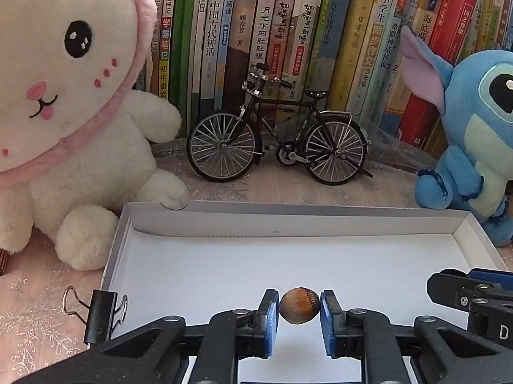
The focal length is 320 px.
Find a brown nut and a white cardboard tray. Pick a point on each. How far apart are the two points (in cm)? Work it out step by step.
Brown nut: at (299, 304), depth: about 15.2 cm
White cardboard tray: at (200, 260), depth: about 21.7 cm
Gap across the image: about 7.2 cm
Depth gap = 21.7 - 15.2 = 6.5 cm
Distance = sqrt(gap across the image^2 + depth gap^2) = sqrt(7.2^2 + 6.5^2) = 9.7 cm
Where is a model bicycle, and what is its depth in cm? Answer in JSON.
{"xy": [224, 144], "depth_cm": 28.1}
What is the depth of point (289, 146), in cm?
30.3
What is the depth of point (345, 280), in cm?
23.1
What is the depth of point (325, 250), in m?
0.247
